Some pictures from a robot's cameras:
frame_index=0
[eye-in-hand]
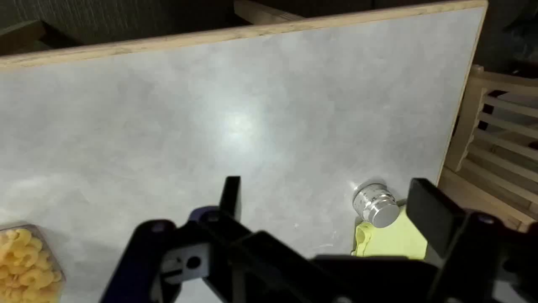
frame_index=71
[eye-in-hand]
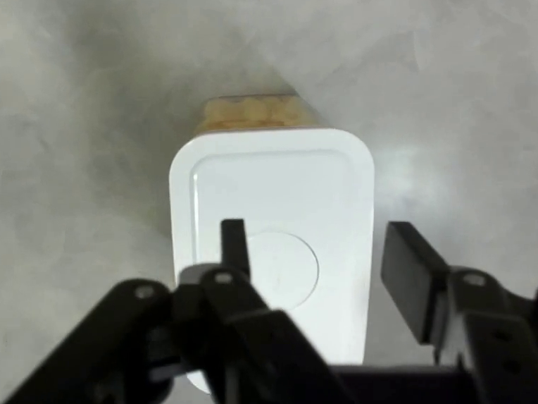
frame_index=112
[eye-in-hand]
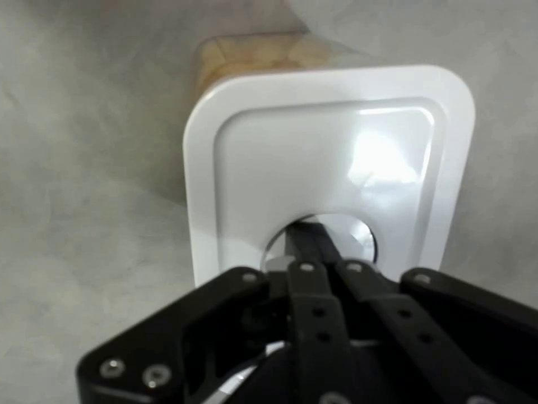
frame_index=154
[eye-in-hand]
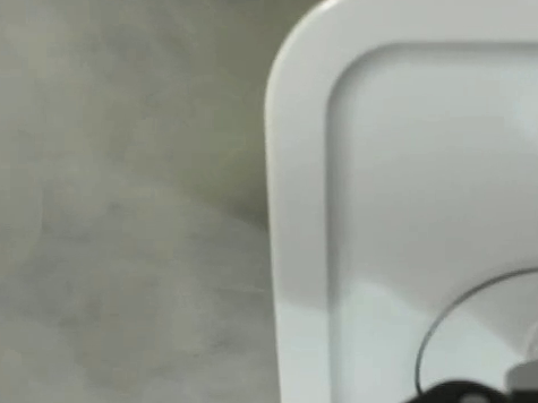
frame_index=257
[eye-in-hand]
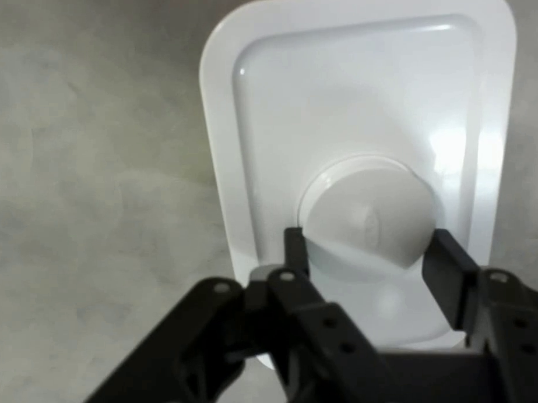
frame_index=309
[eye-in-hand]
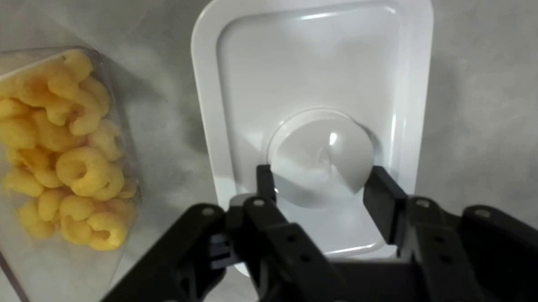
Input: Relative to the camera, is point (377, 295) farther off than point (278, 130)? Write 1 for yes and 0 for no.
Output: 0
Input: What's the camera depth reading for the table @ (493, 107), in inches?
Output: 10.8
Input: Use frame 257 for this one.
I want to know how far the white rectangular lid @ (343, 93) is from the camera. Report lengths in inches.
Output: 6.1
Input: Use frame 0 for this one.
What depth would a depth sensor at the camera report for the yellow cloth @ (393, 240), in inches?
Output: 30.5
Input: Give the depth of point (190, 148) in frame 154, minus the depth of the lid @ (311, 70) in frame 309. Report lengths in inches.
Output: 7.0
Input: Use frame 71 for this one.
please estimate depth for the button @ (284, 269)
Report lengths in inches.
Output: 11.3
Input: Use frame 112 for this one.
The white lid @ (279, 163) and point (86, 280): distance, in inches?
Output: 10.8
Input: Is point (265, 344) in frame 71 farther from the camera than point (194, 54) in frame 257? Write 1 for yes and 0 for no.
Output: 0
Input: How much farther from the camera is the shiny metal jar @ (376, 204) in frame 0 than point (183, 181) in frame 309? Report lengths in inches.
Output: 13.1
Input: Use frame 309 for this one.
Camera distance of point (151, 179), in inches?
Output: 11.3
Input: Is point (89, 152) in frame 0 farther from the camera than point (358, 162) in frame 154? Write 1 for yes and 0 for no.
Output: 1
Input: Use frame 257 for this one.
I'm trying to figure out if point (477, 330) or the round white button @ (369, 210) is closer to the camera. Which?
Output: point (477, 330)
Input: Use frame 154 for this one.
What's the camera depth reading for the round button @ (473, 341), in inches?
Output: 6.7
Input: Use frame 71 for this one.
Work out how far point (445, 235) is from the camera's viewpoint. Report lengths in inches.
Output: 18.3
